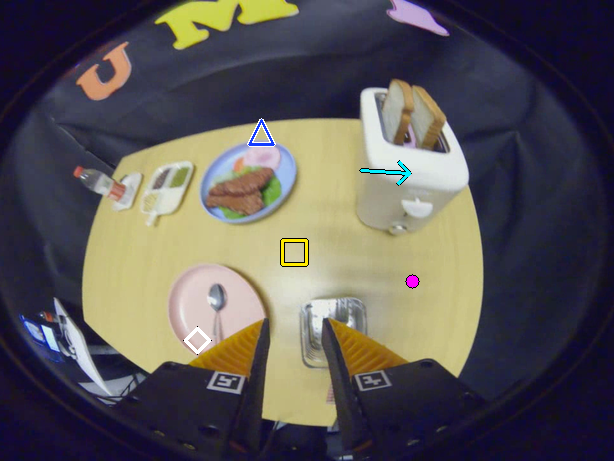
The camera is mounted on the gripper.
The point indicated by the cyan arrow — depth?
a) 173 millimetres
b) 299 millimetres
a
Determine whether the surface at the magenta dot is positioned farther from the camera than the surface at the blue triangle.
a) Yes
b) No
b
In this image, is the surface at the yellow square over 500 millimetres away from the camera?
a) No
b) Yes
a
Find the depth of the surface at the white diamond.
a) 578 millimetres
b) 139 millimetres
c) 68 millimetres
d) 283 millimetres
d
